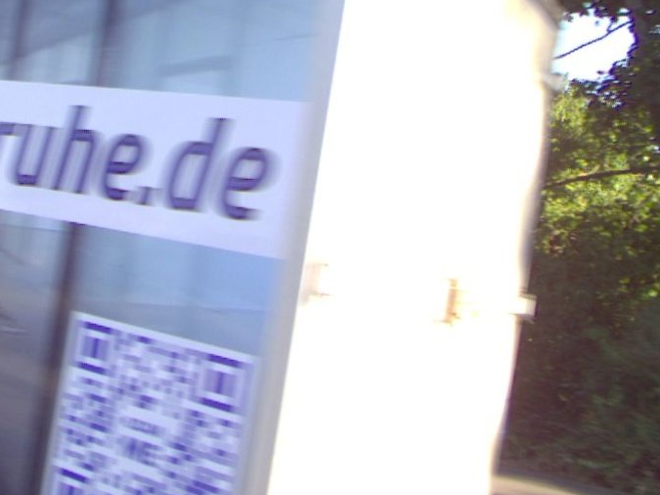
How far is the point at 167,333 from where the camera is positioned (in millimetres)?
2331

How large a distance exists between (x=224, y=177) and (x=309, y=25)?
0.39 metres

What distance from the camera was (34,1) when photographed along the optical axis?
8.38 ft

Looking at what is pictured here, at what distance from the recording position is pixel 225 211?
7.59ft

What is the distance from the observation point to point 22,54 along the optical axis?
2.56m

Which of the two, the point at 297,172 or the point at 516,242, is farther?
the point at 516,242

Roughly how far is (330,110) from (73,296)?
801mm

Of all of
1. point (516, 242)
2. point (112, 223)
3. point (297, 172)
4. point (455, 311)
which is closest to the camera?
point (297, 172)

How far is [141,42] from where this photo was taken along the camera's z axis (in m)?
2.42

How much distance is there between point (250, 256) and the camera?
2282 millimetres

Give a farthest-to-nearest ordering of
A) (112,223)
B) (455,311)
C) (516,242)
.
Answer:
(516,242) → (455,311) → (112,223)

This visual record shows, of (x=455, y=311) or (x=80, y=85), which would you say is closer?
(x=80, y=85)

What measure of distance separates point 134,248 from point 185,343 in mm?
284

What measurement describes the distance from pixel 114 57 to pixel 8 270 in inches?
24.9

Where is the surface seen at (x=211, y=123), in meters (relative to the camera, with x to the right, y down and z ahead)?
(-0.29, -0.29, 2.35)

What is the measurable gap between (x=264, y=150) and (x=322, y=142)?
0.50 feet

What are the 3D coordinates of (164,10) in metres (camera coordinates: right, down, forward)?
(-0.41, -0.57, 2.40)

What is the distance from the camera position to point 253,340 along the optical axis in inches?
89.1

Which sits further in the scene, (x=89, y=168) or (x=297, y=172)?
(x=89, y=168)

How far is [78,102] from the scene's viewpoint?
251 cm

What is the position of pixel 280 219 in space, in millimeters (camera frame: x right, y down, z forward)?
(-116, -63, 2267)

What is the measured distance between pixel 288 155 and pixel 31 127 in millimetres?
748

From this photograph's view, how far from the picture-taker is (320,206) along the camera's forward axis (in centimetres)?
221
